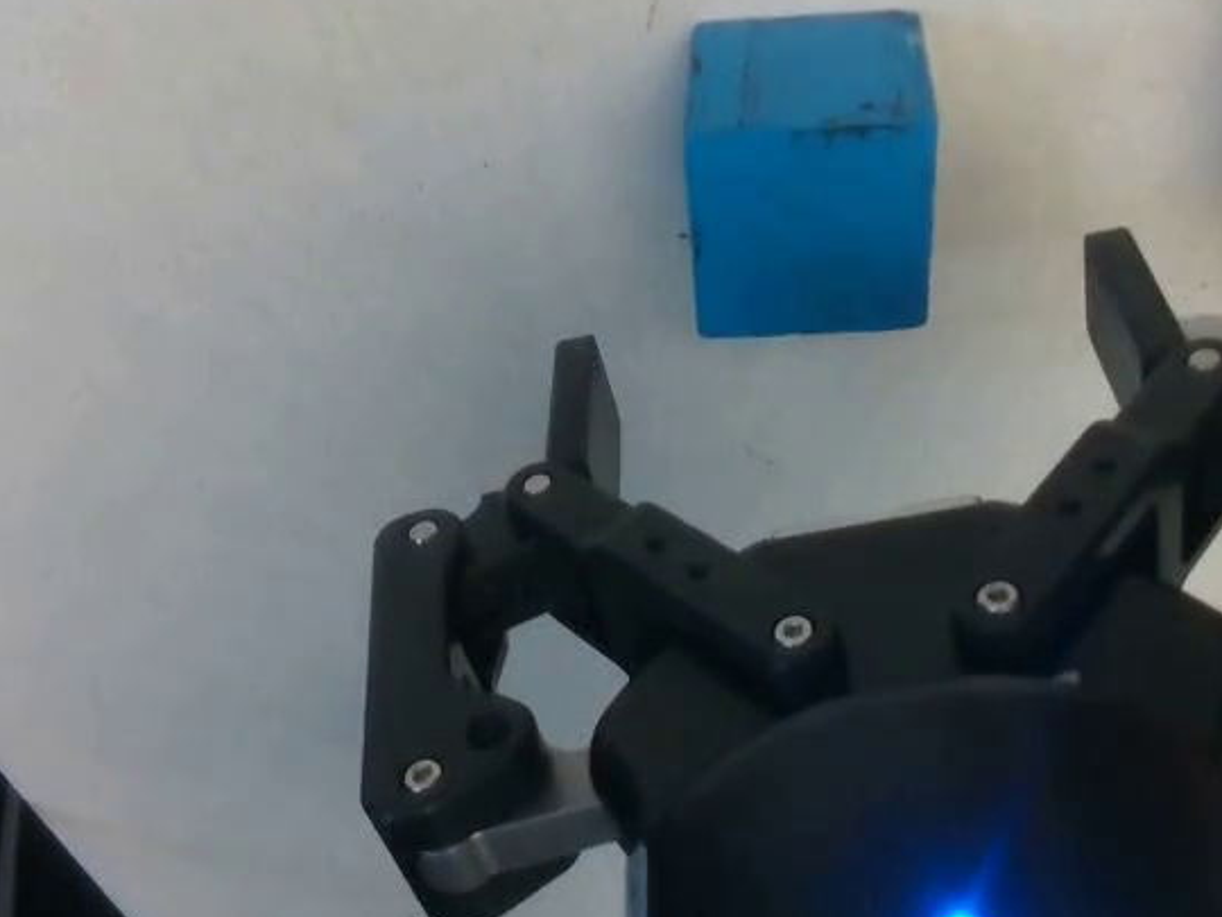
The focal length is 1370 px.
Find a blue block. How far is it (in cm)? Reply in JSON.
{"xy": [811, 170], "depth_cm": 27.0}
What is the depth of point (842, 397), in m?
0.369
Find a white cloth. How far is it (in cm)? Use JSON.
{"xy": [265, 207], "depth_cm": 34.2}
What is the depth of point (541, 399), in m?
0.376
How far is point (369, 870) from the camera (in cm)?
53.6
